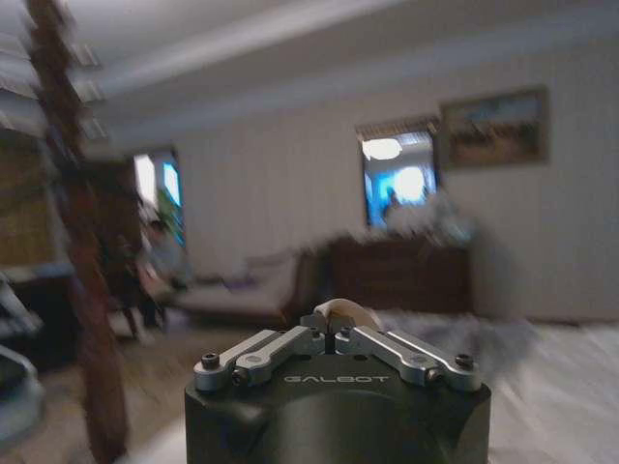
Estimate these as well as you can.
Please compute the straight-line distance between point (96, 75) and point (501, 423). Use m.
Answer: 4.070
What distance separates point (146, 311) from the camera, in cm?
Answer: 347.0
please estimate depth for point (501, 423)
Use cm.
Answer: 82.6
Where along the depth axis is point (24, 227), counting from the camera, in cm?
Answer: 420.9
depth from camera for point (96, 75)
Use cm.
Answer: 351.8
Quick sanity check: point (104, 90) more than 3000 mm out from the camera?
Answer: yep
